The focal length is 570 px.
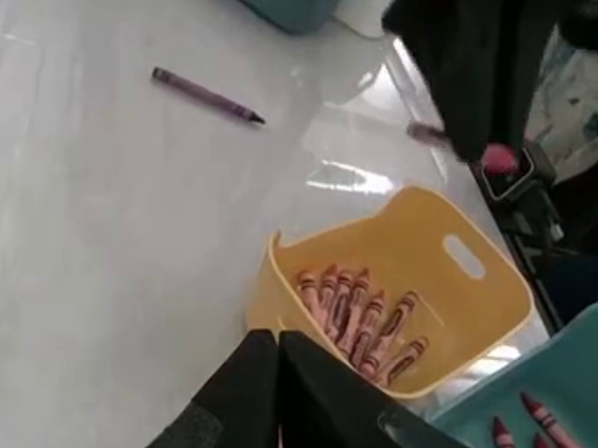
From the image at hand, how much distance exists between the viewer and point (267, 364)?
0.088 metres

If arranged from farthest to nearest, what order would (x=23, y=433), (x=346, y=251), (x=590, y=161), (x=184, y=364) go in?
(x=590, y=161), (x=346, y=251), (x=184, y=364), (x=23, y=433)

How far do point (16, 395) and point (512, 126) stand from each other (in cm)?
22.7

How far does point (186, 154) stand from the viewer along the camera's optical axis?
1.311ft

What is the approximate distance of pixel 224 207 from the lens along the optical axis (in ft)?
1.247

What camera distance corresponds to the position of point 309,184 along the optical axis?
0.453 meters

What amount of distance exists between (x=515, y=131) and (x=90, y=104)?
27.4 cm

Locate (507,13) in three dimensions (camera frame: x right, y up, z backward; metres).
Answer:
(0.082, 0.084, -0.245)

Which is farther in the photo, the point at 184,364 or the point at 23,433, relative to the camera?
the point at 184,364

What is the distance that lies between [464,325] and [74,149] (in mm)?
266

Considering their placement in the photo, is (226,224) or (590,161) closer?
(226,224)

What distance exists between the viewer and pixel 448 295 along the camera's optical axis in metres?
0.373

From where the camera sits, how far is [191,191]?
37.3 cm

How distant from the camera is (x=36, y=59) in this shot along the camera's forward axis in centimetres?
38.8

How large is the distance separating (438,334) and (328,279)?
81 mm

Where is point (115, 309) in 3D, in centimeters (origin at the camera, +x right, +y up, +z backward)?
(-9.2, -4.3, -27.6)

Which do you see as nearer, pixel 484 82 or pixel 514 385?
pixel 484 82

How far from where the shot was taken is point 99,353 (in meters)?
0.253

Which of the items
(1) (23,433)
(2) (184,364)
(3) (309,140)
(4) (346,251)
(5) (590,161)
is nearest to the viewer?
(1) (23,433)

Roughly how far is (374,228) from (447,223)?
4.4cm

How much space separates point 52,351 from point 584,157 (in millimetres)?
1624

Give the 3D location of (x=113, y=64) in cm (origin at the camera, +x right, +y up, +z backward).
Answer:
(-14.3, 12.3, -43.1)

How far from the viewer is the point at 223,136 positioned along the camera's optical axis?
43.8 centimetres
